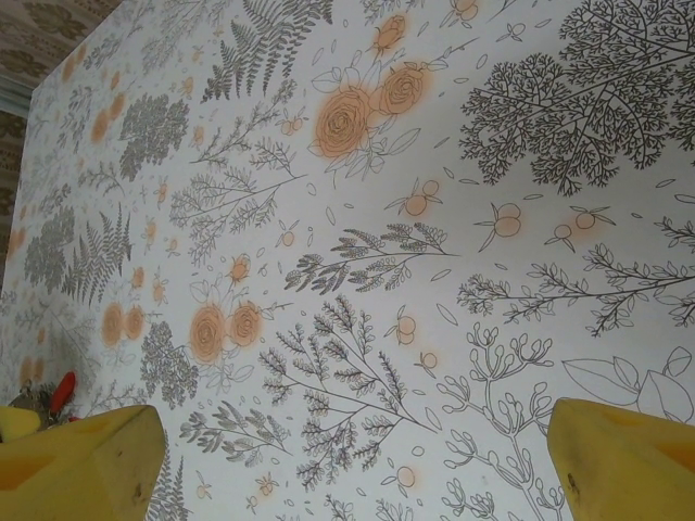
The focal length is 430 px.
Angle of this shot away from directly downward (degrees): 38
